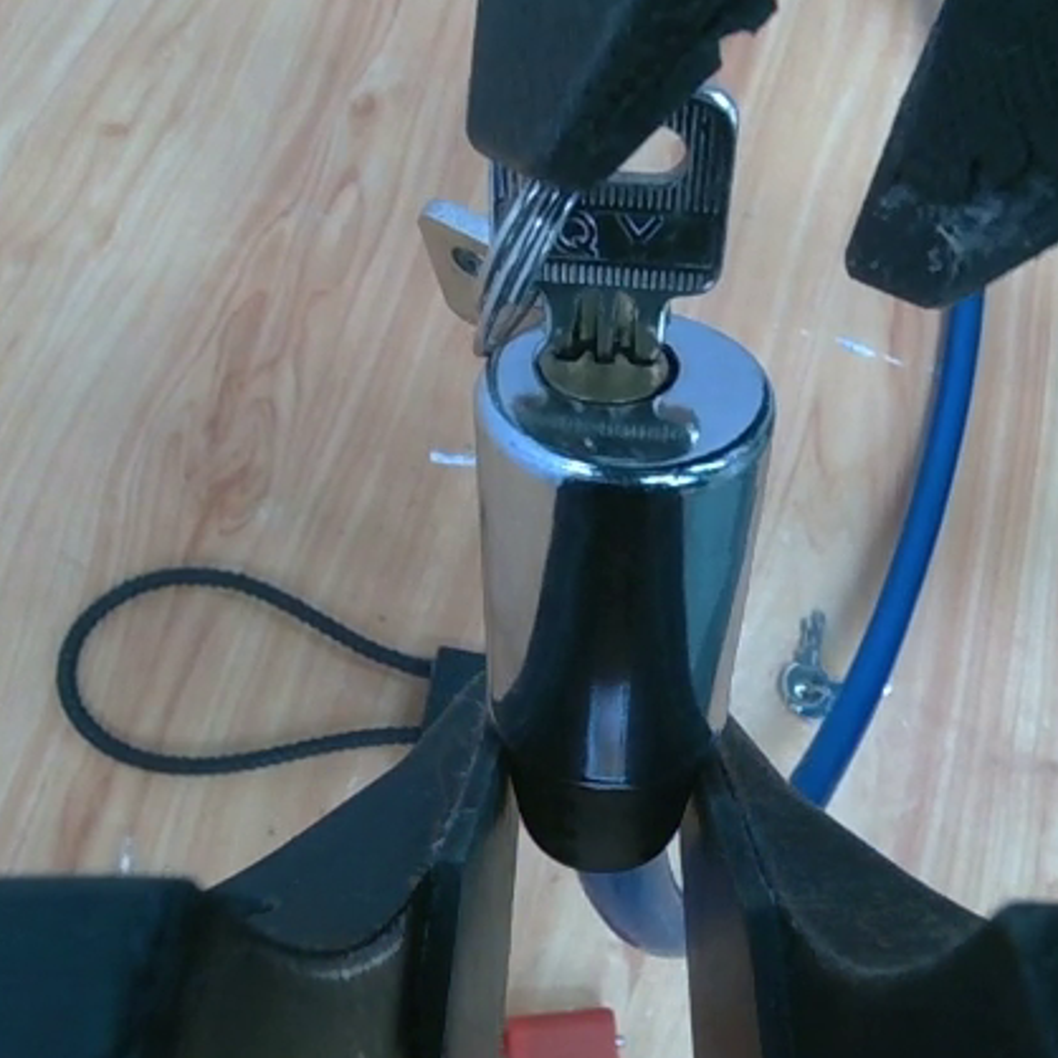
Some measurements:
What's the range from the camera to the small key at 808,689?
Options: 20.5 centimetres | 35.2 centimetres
35.2 centimetres
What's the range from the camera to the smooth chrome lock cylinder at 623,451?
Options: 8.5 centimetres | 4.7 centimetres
8.5 centimetres
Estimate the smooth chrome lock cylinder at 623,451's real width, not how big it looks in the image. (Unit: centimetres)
2.3 centimetres.
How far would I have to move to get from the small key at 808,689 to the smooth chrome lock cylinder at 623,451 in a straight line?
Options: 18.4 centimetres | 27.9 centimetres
27.9 centimetres
